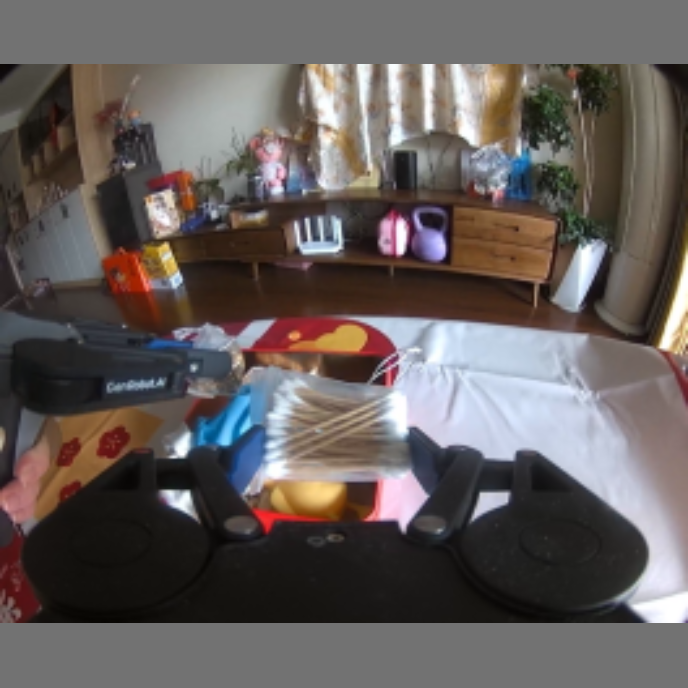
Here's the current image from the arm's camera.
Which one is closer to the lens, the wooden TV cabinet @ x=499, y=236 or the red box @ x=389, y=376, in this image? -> The red box
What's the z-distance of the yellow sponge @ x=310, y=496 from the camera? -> ~8.4 in
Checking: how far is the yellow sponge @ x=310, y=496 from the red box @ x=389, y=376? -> ~5.1 in
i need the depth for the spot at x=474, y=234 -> ~49.2 in
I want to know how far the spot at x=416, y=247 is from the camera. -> ~55.8 in
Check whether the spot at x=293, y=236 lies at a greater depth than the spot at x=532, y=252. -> Yes
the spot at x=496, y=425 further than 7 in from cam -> Yes
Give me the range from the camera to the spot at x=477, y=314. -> ~53.0 in
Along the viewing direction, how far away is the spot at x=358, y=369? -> ~12.9 in
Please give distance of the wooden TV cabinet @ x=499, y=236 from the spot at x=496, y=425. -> ~48.0 in
